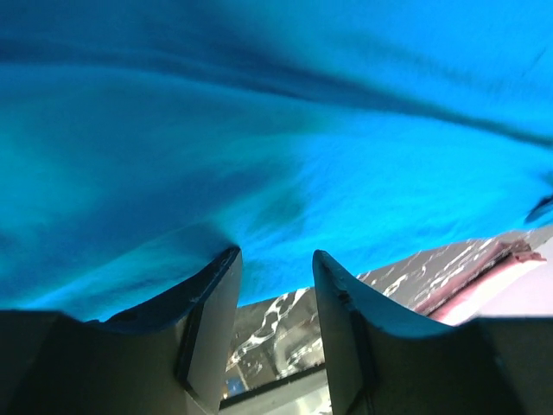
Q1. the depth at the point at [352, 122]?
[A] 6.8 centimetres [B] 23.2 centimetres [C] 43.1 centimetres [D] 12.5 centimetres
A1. D

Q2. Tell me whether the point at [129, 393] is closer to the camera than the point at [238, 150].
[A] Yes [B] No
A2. A

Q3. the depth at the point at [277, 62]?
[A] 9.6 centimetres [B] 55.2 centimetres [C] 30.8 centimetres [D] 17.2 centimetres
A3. A

